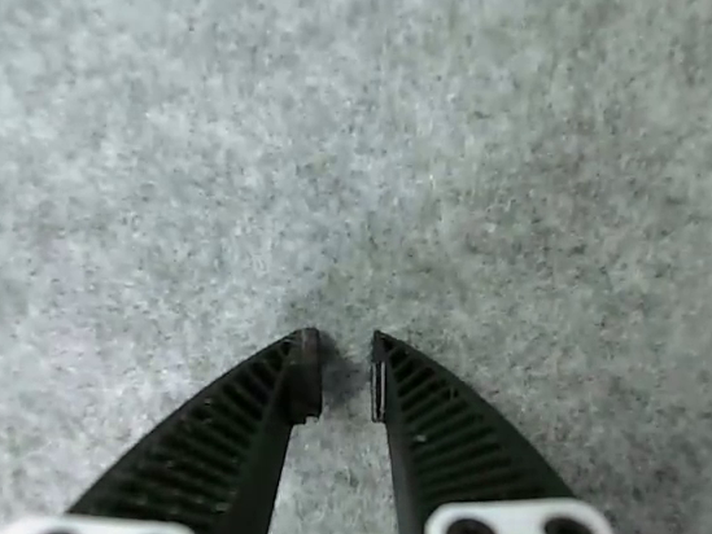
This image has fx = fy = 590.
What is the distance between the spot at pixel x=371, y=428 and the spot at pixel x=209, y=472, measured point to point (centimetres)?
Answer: ~4.7 centimetres
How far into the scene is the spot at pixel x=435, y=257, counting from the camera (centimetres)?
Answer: ~12.1 centimetres
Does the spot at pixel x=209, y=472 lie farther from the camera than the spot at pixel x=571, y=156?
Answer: no
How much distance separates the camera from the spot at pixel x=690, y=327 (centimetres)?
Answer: ~12.3 centimetres
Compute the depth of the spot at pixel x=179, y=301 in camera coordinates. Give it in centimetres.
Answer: ~12.3 centimetres
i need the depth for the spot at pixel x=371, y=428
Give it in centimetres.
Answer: ~12.8 centimetres
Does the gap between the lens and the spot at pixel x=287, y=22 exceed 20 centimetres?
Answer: no
